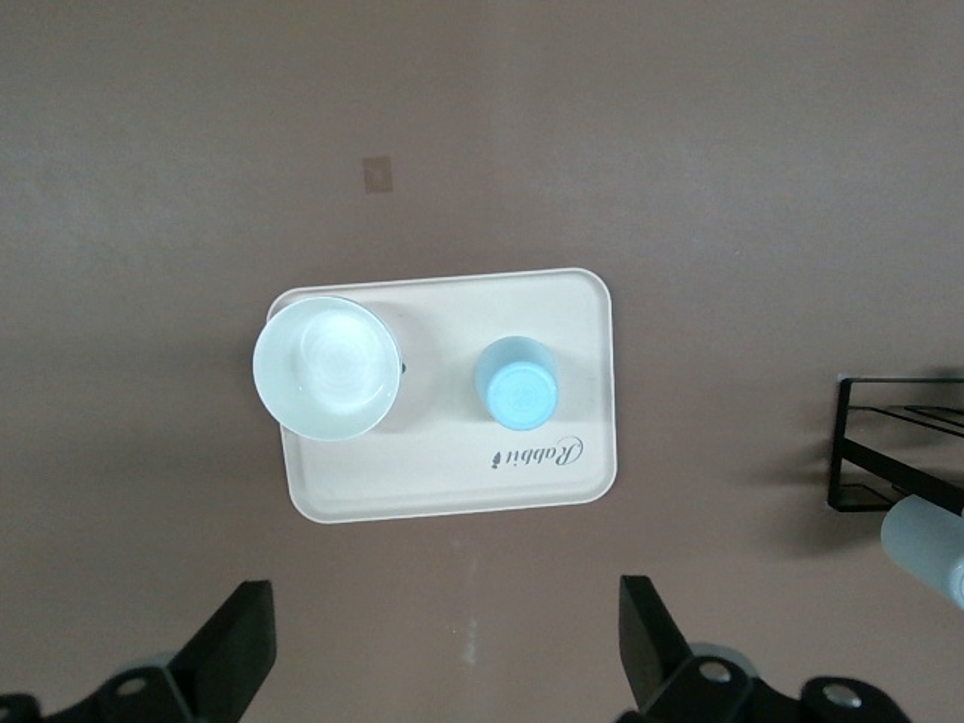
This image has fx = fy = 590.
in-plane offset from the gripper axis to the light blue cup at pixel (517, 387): right: 1.3 inches / up: 0.9 inches
